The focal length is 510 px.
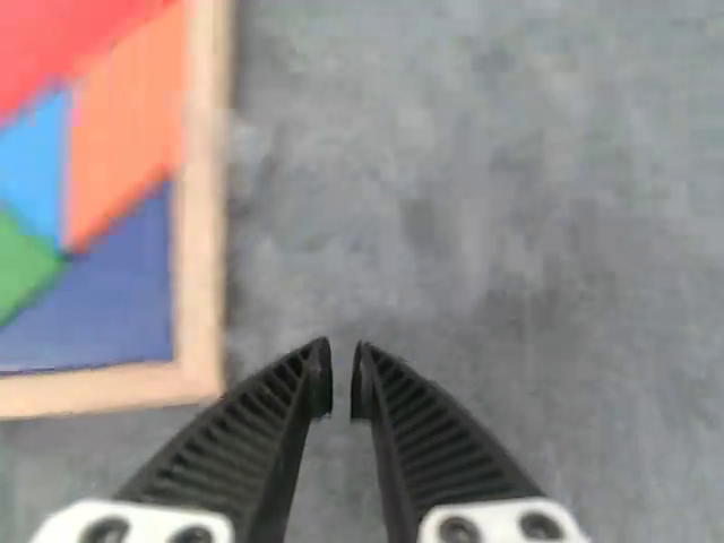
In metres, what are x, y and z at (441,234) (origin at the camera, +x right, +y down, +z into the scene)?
(0.025, -0.009, 0.150)

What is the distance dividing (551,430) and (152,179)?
0.129 metres

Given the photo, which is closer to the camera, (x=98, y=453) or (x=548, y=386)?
(x=98, y=453)

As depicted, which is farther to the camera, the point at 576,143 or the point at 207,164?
the point at 576,143

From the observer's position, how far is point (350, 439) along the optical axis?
138mm

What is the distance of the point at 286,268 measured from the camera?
5.56 inches

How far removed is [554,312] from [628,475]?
0.052 metres

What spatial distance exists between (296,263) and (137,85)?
6.1cm

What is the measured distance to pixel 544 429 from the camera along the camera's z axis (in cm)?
14.8

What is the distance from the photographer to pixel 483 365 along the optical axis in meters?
0.147

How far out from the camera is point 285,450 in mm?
96

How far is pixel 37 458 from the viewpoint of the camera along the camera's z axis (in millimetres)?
125

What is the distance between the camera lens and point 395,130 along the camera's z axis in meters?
0.152

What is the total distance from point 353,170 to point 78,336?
0.273ft

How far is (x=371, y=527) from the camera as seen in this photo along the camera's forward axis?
0.136 m

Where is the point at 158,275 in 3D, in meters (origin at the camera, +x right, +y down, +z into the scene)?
(-0.048, 0.002, 0.126)

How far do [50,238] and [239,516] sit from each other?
0.087 m

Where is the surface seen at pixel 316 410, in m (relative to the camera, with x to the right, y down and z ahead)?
(-0.009, 0.032, 0.114)

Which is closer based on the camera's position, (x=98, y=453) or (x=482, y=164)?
(x=98, y=453)

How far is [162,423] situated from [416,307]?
0.074 metres

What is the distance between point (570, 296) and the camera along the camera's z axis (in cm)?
15.5
